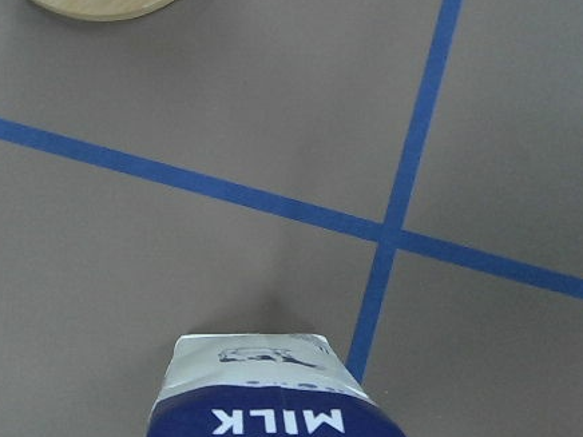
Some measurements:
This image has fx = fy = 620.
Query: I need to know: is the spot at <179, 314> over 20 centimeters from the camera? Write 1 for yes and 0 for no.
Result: 1
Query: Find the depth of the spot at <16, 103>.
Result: Close to 30.2 centimeters.
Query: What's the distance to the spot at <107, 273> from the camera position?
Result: Depth: 30.6 centimeters.
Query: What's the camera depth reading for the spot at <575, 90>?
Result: It's roughly 34.0 centimeters from the lens.
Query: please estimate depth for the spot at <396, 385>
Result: 32.4 centimeters.
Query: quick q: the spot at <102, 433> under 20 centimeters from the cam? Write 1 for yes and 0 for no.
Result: 0
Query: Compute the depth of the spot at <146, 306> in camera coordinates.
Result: Estimated at 30.8 centimeters.
